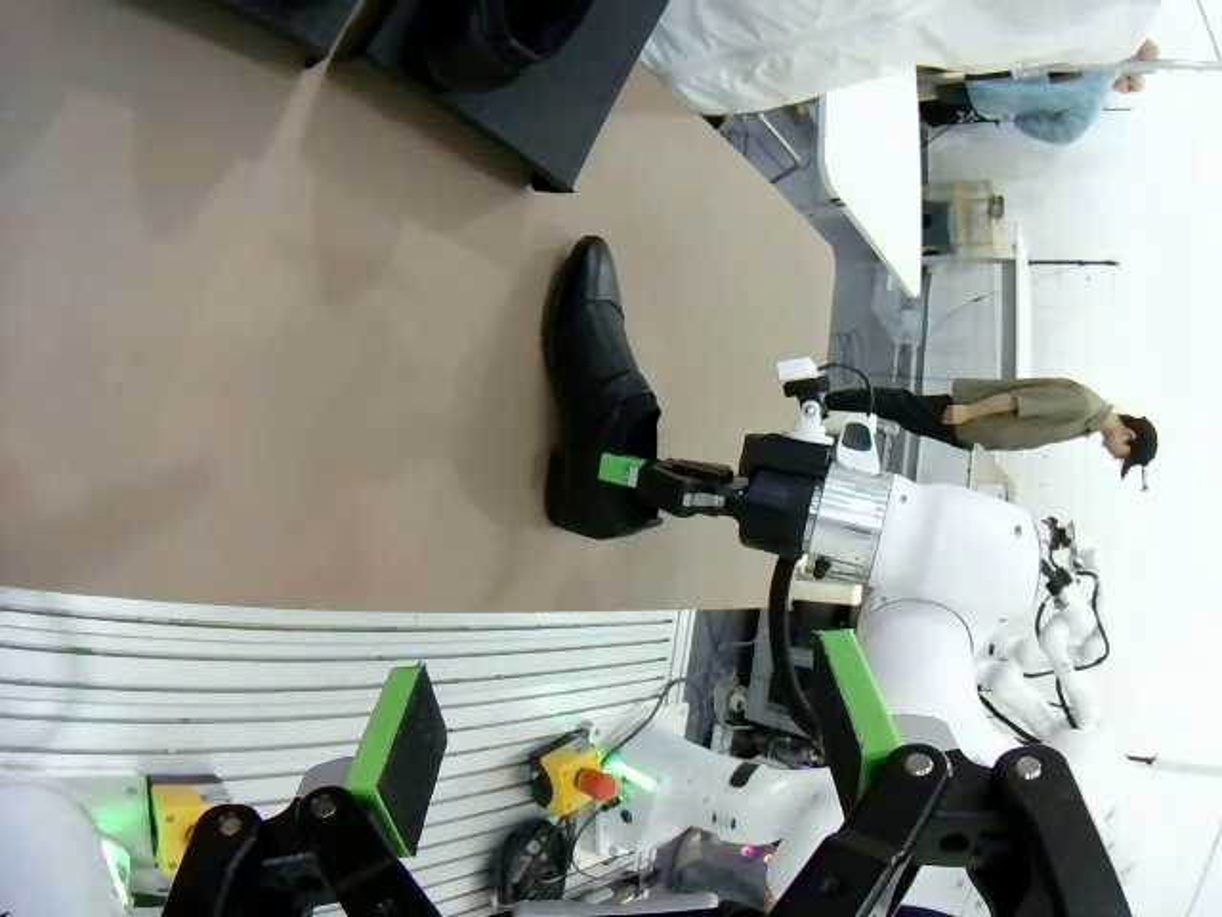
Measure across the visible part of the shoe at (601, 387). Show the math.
True span ≈ 27.1 cm
Edges: (598, 239), (605, 537)
Apparent span = √((605 - 598)² + (537 - 239)²) = 298 px
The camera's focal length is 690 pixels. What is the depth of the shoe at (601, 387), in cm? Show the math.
Distance from the camera = focal length × true span / apparent span = 690 × 27.1 / 298 = 62.7 cm
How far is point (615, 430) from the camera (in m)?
0.586
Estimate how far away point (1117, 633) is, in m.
2.787
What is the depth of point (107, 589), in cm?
34.9
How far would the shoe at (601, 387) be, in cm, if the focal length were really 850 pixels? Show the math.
Distance from the camera = focal length × true span / apparent span = 850 × 27.1 / 298 = 77.3 cm
